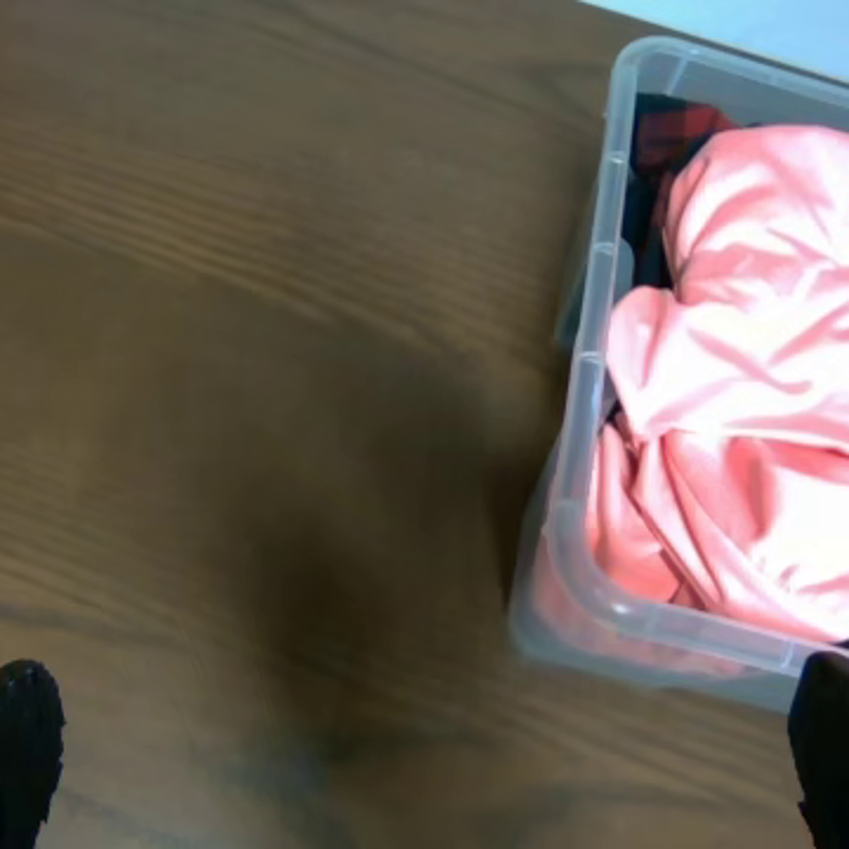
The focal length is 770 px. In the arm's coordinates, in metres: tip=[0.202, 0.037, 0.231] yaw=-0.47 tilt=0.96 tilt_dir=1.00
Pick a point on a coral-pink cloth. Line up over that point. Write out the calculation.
Coral-pink cloth: pixel (810, 475)
Spot straight below the gripper: (310, 795)
Gap right in the picture ≈ 0.142 m
Gap up in the picture ≈ 0.087 m
Picture right, in the arm's axes = (cos(yaw), sin(yaw)) = (cos(-0.47), sin(-0.47)) = (0.892, -0.453)
Picture up, in the arm's axes = (-sin(yaw), cos(yaw)) = (0.453, 0.892)
Move = gap right × picture right + gap up × picture up = 0.142 × (0.892, -0.453) + 0.087 × (0.453, 0.892) = (0.166, 0.013) m
Target = tip + move = (0.202, 0.037) + (0.166, 0.013) = (0.368, 0.050) m
Distance to move = √(0.166² + 0.013²) = 0.167 m
Lined up to begin with (within 0.02 m)? 0.167 ≥ 0.02, so no
